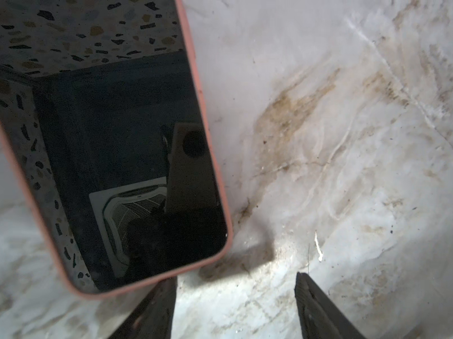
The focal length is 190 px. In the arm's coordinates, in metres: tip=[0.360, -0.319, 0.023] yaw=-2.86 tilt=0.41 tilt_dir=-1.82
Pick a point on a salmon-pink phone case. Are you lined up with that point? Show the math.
Salmon-pink phone case: pixel (23, 151)
Spot straight below the gripper: (228, 273)
Gap right in the image ~ -0.080 m
Gap up in the image ~ 0.063 m
Image right, in the arm's axes = (cos(yaw), sin(yaw)) = (cos(-2.86), sin(-2.86)) = (-0.961, -0.278)
Image up, in the arm's axes = (-sin(yaw), cos(yaw)) = (0.278, -0.961)
Move = gap right * image right + gap up * image up = -0.080 * (-0.961, -0.278) + 0.063 * (0.278, -0.961) = (0.094, -0.038) m
Target = tip + move = (0.360, -0.319) + (0.094, -0.038) = (0.454, -0.357) m
Length of the move = sqrt(0.094**2 + (-0.038)**2) = 0.101 m
Lined up (within 0.02 m)? 0.101 >= 0.02, so no
